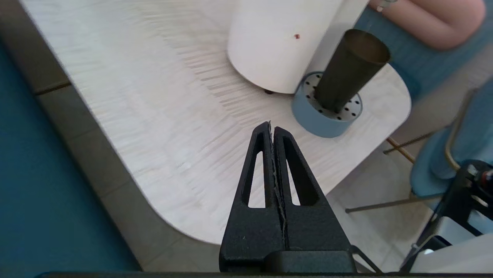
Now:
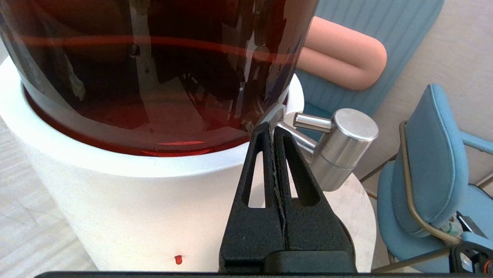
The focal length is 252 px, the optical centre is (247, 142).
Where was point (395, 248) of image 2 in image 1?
[418, 189]
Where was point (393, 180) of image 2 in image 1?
[440, 138]
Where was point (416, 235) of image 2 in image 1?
[442, 176]
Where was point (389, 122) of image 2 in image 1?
[458, 90]
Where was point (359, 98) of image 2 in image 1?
[437, 59]
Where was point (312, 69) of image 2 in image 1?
[398, 20]
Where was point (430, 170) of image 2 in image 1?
[478, 120]
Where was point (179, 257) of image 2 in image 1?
[299, 35]
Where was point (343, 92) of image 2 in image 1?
[422, 50]
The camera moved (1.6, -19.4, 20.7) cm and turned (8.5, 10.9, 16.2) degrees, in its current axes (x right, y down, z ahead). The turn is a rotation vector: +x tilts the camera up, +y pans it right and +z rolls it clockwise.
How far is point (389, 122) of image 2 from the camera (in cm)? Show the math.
Same point in image 1: (458, 90)
Lens distortion: small
Without the rotation = (458, 90) rotated by (-8.5, -10.9, -16.2) degrees = (369, 89)
Disparity in y = 89 - 122 = -33 px
Pixels from centre = 89 - 142 = -53 px
Depth = (focal length * move down - pixels from centre * move ahead) / disparity = (252 * (-19.4) - (-53) * 20.7) / (-33) = (-4888.8 - (-1097.1)) / (-33) = -3791.7 / (-33) = 114.9 cm
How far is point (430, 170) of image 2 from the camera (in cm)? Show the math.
Same point in image 1: (478, 120)
Lens distortion: small
Without the rotation = (478, 120) rotated by (-8.5, -10.9, -16.2) degrees = (392, 109)
Disparity in y = 109 - 170 = -61 px
Pixels from centre = 109 - 142 = -33 px
Depth = (focal length * move down - pixels from centre * move ahead) / disparity = (252 * (-19.4) - (-33) * 20.7) / (-61) = (-4888.8 - (-683.1)) / (-61) = -4205.7 / (-61) = 68.9 cm
